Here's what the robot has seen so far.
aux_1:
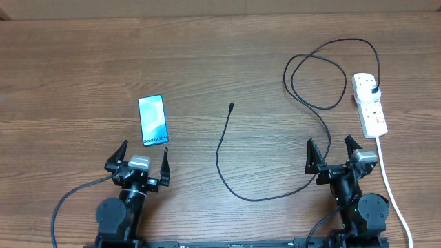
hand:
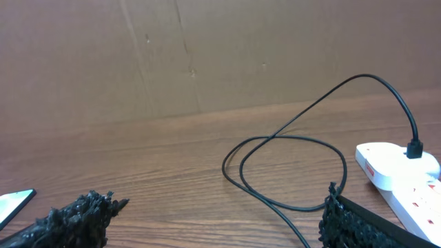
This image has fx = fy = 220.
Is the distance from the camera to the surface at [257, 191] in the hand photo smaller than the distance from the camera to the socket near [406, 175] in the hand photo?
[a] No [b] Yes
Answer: a
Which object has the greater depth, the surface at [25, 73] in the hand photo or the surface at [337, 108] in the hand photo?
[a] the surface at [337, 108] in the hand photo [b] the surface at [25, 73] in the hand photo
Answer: b
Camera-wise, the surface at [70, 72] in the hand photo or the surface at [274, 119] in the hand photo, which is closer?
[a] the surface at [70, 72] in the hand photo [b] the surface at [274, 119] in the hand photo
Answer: b
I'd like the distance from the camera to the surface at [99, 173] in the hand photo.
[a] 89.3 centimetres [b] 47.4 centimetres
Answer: b
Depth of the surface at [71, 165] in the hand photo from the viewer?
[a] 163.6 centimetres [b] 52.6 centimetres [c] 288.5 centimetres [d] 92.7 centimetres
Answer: b
